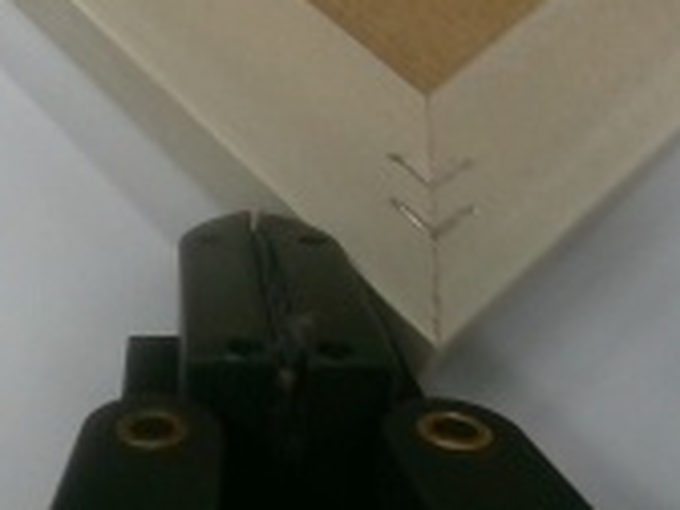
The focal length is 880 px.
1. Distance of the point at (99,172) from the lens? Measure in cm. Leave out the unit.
12.5
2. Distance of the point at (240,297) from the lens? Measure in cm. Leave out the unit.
8.4
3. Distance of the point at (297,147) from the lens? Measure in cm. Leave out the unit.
9.8
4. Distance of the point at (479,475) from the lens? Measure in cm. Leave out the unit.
7.0
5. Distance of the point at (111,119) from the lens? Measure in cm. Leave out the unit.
12.9
